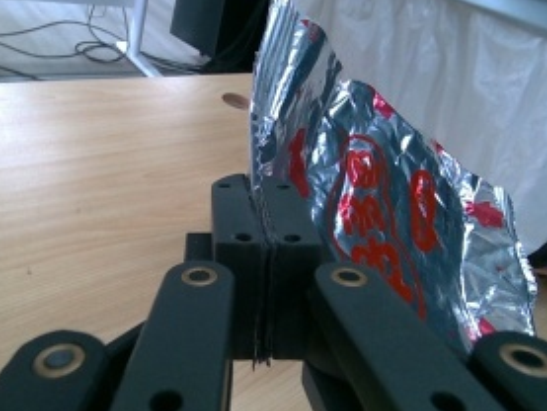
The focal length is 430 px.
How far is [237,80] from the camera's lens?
69.9 cm

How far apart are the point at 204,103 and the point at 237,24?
58.99 inches

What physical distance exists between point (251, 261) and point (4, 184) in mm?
352

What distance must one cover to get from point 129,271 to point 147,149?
0.180 meters

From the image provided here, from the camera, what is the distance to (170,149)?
481 millimetres

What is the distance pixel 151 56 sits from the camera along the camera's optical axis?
2191 millimetres

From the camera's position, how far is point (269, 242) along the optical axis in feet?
0.289

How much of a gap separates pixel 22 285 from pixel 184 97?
0.371 m

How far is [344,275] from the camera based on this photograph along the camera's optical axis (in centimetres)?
8.2

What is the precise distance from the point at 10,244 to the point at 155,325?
0.307 meters

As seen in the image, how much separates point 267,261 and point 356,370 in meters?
0.031

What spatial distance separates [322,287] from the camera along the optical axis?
0.076 meters

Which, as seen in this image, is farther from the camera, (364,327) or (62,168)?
(62,168)

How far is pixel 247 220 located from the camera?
94 millimetres

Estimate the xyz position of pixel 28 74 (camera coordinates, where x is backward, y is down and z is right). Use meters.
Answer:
(-1.682, -0.549, -1.018)

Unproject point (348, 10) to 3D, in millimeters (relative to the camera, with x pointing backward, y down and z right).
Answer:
(-290, -126, 48)

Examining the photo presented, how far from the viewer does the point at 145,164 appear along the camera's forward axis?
1.448ft

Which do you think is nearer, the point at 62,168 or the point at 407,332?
the point at 407,332

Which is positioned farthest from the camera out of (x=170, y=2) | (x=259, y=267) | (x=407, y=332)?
(x=170, y=2)

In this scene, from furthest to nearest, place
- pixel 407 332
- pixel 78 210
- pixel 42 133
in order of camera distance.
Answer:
1. pixel 42 133
2. pixel 78 210
3. pixel 407 332

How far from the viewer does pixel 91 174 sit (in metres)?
0.400

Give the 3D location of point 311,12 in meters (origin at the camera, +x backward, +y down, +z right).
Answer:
(-0.323, -0.141, 0.026)

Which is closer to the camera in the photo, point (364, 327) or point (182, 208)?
point (364, 327)
